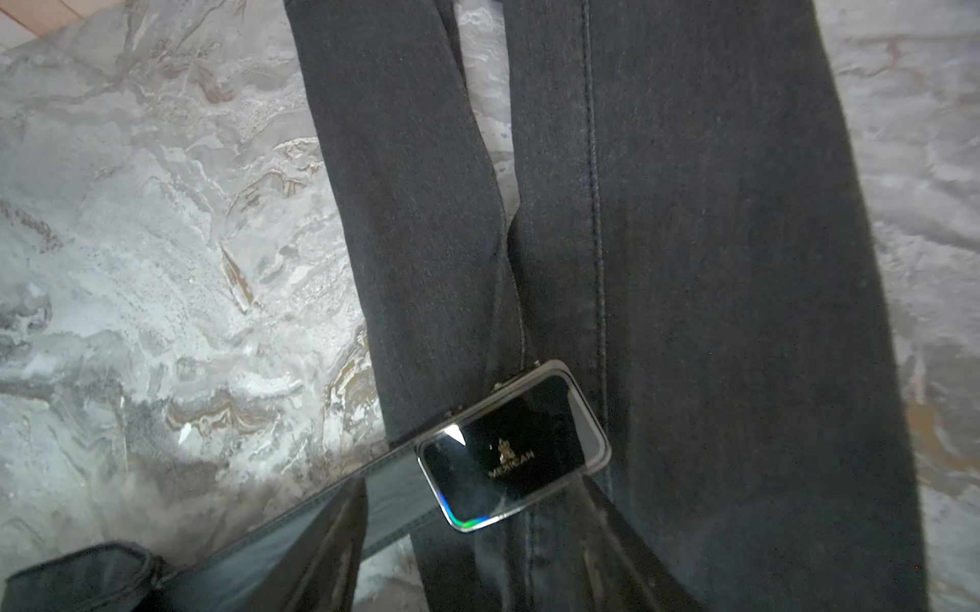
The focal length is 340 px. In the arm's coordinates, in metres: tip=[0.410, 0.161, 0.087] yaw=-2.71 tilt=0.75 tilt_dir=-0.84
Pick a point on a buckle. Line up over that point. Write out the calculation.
Buckle: pixel (508, 453)
Spot straight below the gripper: (501, 467)
Offset right in the image ≈ 0.002 m
Offset up in the image ≈ 0.005 m
Image right, in the arm's axes = (cos(yaw), sin(yaw)) = (cos(-2.71), sin(-2.71)) = (-0.908, -0.418)
Image up, in the arm's axes = (-sin(yaw), cos(yaw)) = (0.418, -0.908)
Move = offset right × image right + offset up × image up = 0.002 × (-0.908, -0.418) + 0.005 × (0.418, -0.908) = (0.000, -0.005) m
Target = tip + move = (0.410, 0.161) + (0.000, -0.005) = (0.410, 0.156) m
Length of the move = √(0.000² + (-0.005)²) = 0.005 m
Lined up already (within 0.02 m)? 0.005 < 0.02, so yes
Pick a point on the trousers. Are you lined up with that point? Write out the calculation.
Trousers: pixel (679, 269)
Spot straight below the gripper: (501, 467)
Offset right in the image ≈ 0.073 m
Offset up in the image ≈ 0.073 m
Image right, in the arm's axes = (cos(yaw), sin(yaw)) = (cos(-2.71), sin(-2.71)) = (-0.908, -0.418)
Image up, in the arm's axes = (-sin(yaw), cos(yaw)) = (0.418, -0.908)
Move = offset right × image right + offset up × image up = 0.073 × (-0.908, -0.418) + 0.073 × (0.418, -0.908) = (-0.036, -0.097) m
Target = tip + move = (0.410, 0.161) + (-0.036, -0.097) = (0.374, 0.064) m
Length of the move = √((-0.036)² + (-0.097)²) = 0.103 m
Lined up (within 0.02 m)? 0.103 ≥ 0.02, so no
